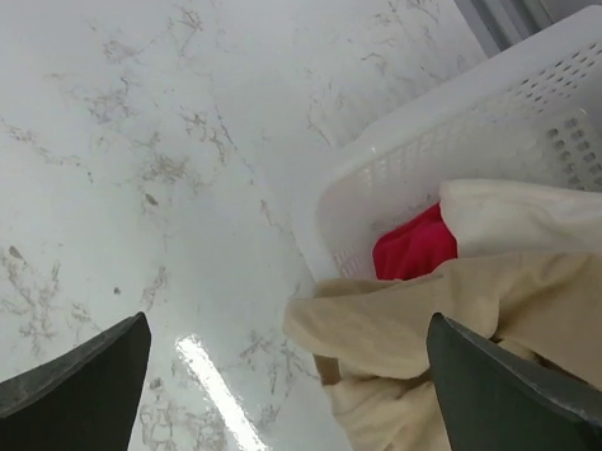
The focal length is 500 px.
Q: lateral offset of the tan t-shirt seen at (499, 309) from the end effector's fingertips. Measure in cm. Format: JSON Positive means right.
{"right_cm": 11.4}
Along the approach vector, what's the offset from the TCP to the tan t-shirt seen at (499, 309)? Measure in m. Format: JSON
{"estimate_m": 0.071}
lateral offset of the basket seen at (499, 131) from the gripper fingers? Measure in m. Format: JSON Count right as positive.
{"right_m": 0.146}
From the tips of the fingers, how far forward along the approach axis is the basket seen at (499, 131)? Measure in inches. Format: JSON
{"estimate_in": 8.1}
